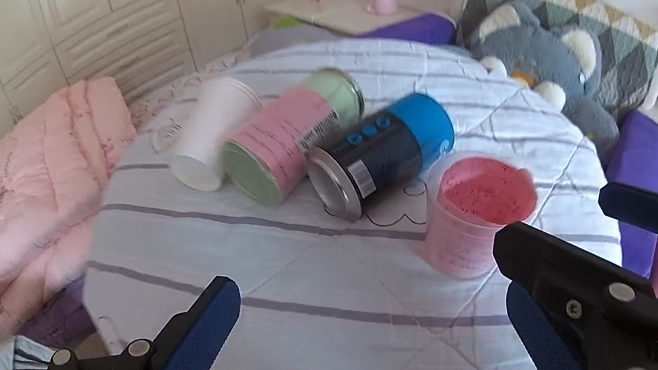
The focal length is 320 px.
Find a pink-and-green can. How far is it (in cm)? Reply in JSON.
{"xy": [289, 145], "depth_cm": 24.3}
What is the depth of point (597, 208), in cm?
25.7
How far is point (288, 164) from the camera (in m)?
0.242
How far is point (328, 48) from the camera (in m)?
0.483
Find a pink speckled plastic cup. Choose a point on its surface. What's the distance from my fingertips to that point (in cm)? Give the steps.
Where the fingertips would meet: pixel (370, 270), depth ≈ 13.1 cm
Pink speckled plastic cup: pixel (469, 221), depth ≈ 17.1 cm
Ahead = object depth - fingertip depth = 17.1 - 13.1 = 4.0 cm
Right of the fingertips ≈ 5.4 cm
Down from the fingertips ≈ -1.5 cm
Distance = √(ahead² + right² + down²) = √(4.0² + 5.4² + (-1.5)²) = 6.9 cm
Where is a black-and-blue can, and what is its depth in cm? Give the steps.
Location: (384, 150)
Edges: (359, 122), (403, 185)
Size in pixels = √((403 - 359)² + (185 - 122)²) = 77 px
Physical size ≈ 5.9 cm
Distance = focal length × physical size / size in pixels = 320 × 5.9 / 77 = 24.5 cm
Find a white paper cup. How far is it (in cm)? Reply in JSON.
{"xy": [210, 134], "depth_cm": 25.6}
